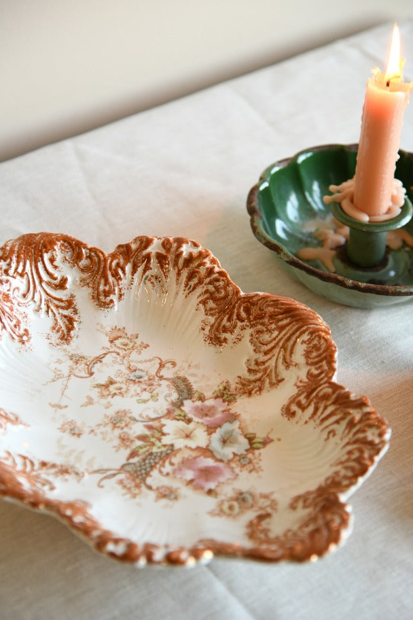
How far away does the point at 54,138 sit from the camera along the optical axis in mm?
882

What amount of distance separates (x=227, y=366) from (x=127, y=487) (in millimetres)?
133

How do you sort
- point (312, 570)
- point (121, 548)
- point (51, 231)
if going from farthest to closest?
point (51, 231)
point (312, 570)
point (121, 548)

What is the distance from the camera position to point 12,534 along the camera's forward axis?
0.48 metres

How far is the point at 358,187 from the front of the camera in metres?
0.61

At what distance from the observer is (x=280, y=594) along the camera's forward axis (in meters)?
0.45

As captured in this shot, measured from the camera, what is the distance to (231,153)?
815mm

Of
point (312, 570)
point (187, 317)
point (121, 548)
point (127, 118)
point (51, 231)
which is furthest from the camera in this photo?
point (127, 118)

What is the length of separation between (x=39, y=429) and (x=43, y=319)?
4.0 inches

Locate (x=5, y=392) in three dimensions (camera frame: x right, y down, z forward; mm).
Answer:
(-146, 60, 516)

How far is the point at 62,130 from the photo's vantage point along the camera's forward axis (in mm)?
881

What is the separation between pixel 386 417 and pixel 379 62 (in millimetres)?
558

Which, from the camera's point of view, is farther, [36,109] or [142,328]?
[36,109]

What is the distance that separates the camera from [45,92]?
0.84m

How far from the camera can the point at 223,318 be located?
1.85 ft

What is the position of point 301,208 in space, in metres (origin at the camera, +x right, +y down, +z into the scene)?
(0.09, -0.10, 0.71)

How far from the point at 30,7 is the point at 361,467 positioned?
61cm

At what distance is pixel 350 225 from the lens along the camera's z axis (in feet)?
2.00

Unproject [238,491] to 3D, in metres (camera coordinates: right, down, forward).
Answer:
(0.02, 0.12, 0.46)

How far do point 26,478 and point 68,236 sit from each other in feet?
0.69

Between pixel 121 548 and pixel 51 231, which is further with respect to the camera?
pixel 51 231

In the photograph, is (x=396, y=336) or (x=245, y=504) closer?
(x=245, y=504)

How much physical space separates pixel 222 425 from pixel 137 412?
0.21ft
